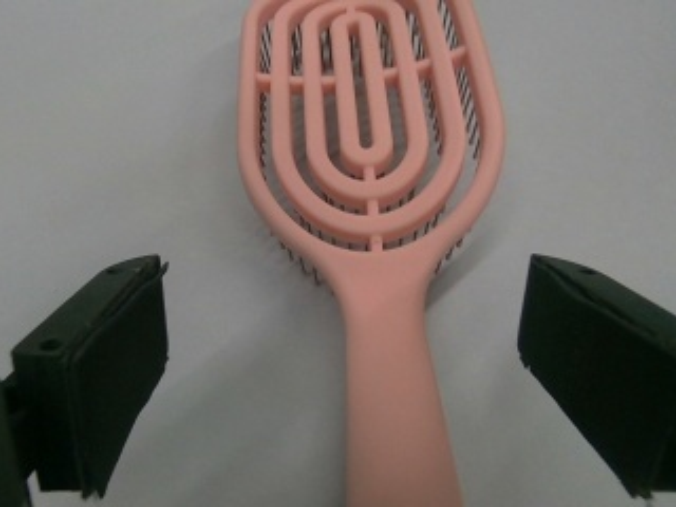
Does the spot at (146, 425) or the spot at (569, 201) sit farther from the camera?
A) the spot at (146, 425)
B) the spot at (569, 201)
B)
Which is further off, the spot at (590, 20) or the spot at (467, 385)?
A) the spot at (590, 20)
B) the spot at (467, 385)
A)
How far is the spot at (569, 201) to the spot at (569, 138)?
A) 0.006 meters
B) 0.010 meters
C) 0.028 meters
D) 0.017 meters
C)
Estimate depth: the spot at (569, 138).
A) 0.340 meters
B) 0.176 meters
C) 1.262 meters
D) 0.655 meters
B)
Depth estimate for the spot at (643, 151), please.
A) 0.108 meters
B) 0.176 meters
B)
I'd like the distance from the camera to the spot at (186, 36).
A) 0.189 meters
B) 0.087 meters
A)
